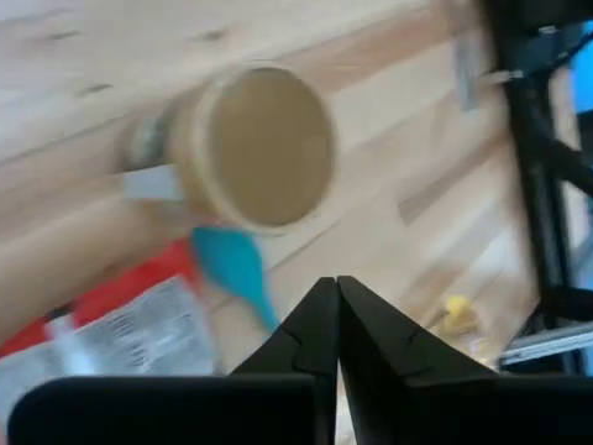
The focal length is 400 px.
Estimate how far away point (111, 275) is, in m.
0.21
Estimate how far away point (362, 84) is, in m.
0.31
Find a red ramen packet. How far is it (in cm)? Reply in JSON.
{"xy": [132, 331], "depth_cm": 18.5}
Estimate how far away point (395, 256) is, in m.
0.35
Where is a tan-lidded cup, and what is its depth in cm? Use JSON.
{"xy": [250, 147], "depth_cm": 13.2}
